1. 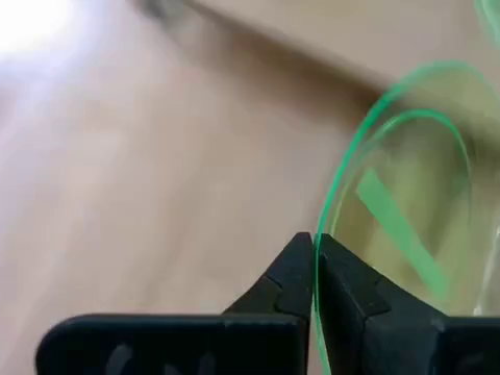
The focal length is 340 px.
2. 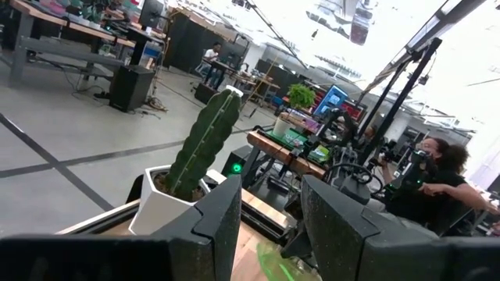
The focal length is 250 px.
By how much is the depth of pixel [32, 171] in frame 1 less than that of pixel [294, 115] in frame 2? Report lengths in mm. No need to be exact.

2017

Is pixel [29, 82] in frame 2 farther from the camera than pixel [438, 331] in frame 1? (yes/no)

Yes

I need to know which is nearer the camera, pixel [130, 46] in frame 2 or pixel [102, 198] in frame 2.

pixel [102, 198] in frame 2

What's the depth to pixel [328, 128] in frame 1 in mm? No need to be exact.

225

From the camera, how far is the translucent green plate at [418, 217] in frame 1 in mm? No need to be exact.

202

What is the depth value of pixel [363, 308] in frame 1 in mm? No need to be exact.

59

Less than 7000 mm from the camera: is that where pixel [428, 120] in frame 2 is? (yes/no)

Yes

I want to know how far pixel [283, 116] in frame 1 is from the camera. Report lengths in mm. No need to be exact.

230

